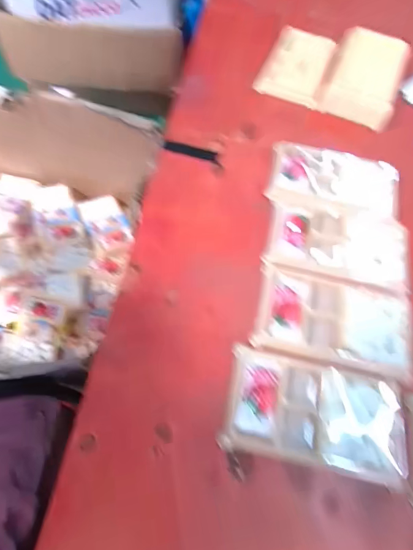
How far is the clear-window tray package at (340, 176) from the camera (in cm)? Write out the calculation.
Edge pixels: (272, 171), (398, 189)
Actual span ≈ 13.7 cm
Apparent span = √((398 − 272)² + (189 − 171)²) = 127 px
Focal length ≈ 340 px
Depth = focal length × actual span / apparent span = 340 × 13.7 / 127 = 36.7 cm
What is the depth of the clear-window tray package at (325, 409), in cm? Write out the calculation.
Edge pixels: (229, 396), (406, 438)
Actual span ≈ 14.1 cm
Apparent span = √((406 − 229)² + (438 − 396)²) = 182 px
Depth = focal length × actual span / apparent span = 340 × 14.1 / 182 = 26.3 cm
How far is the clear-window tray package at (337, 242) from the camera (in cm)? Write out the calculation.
Edge pixels: (269, 228), (408, 260)
Actual span ≈ 14.0 cm
Apparent span = √((408 − 269)² + (260 − 228)²) = 143 px
Depth = focal length × actual span / apparent span = 340 × 14.0 / 143 = 33.3 cm
